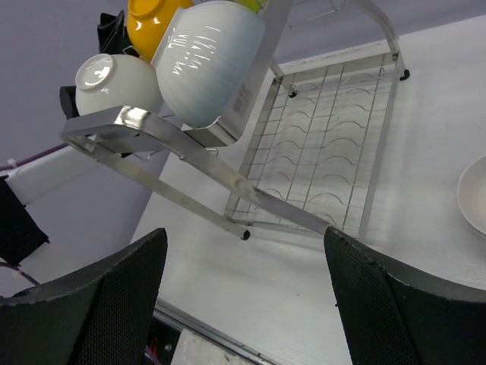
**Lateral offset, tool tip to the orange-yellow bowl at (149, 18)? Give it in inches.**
Left by 5.1 inches.

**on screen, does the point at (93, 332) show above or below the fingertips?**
Below.

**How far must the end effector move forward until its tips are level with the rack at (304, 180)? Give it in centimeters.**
About 29.1 centimeters.

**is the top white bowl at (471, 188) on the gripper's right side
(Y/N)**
Y.

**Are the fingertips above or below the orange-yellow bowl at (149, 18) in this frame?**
Below.

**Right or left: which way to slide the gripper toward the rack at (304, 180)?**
Right.

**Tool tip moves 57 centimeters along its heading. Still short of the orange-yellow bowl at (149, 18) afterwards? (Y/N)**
N.

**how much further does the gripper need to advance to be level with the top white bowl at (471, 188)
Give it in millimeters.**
About 161 millimeters.

